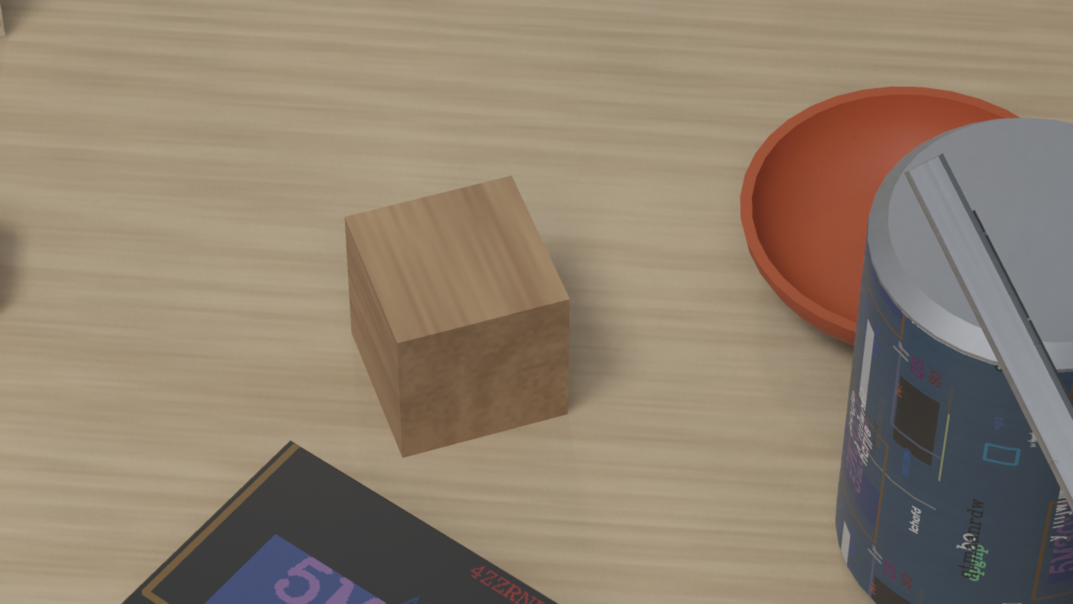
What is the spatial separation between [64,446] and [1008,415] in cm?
24.3

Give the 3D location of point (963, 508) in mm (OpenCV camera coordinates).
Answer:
(94, 46, 739)

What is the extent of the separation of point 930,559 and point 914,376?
57mm

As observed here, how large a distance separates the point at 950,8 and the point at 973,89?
32mm

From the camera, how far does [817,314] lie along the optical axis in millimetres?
820

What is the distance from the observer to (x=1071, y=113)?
0.90 meters

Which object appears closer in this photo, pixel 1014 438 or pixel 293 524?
pixel 1014 438

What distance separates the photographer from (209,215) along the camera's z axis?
873 mm

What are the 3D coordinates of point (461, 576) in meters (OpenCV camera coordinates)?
(-0.017, 0.062, 0.760)

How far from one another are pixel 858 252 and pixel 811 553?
0.10 meters

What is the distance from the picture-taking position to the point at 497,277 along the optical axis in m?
0.80

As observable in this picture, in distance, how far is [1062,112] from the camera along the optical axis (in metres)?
0.90

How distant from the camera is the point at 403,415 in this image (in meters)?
0.81

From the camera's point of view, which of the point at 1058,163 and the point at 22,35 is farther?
the point at 22,35

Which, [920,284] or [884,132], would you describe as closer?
[920,284]

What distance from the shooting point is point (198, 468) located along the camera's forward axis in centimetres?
81.7

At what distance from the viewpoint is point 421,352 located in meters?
0.79
